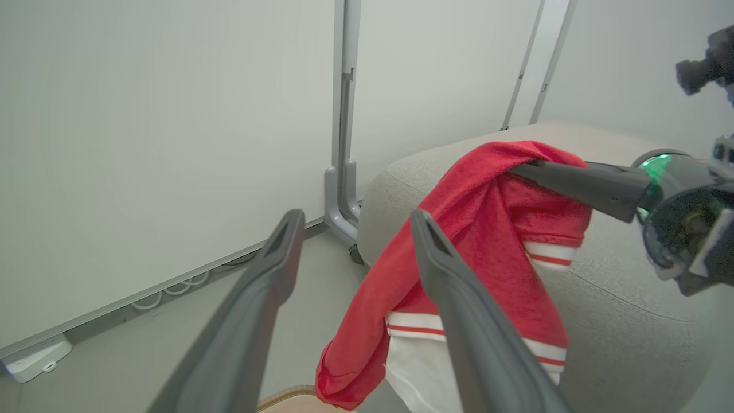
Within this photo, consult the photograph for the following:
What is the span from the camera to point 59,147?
40.8cm

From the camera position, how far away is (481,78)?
116.9cm

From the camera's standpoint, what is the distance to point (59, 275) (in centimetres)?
47.0

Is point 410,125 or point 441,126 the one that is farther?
point 441,126

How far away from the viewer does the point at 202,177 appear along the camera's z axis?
57.7 cm

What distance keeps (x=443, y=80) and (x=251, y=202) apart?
0.770m

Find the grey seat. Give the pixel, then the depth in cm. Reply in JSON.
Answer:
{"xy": [631, 298], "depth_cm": 30.8}

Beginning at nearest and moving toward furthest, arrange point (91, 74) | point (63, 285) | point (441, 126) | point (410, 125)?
point (91, 74) < point (63, 285) < point (410, 125) < point (441, 126)

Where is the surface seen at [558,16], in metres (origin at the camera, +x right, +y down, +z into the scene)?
(0.837, -0.787, 1.175)

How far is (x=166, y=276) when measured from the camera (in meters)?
0.608

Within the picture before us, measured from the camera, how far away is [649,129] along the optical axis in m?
1.034

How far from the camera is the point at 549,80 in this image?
4.261ft

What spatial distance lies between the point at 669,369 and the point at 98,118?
0.830 m

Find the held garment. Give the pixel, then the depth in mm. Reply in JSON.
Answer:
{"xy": [476, 230], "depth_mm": 192}

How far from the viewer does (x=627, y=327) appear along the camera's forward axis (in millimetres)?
300

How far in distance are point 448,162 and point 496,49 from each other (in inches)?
34.35

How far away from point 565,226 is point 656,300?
0.274 meters

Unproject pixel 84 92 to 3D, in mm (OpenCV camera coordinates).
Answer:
(-424, -160, 403)

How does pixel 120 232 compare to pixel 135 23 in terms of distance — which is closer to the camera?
pixel 135 23
